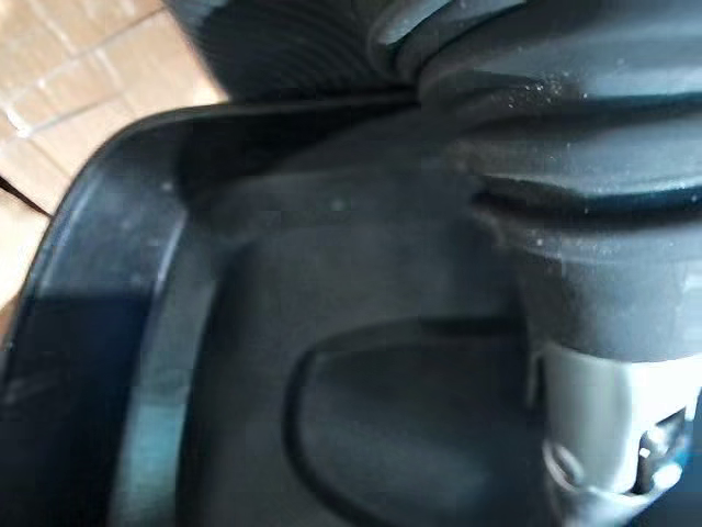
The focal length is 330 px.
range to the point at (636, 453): 80 mm
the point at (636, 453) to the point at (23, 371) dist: 185 mm
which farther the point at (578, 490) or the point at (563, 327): the point at (578, 490)
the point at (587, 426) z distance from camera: 79 mm
